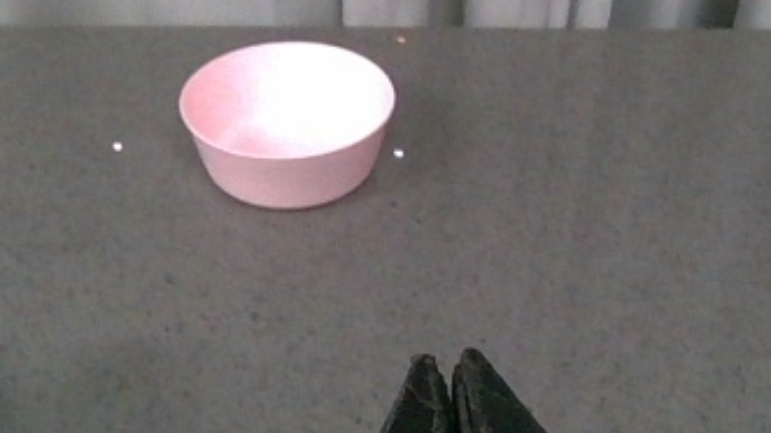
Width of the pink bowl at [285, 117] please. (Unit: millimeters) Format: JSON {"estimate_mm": 112}
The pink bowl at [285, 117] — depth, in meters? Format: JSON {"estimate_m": 0.574}
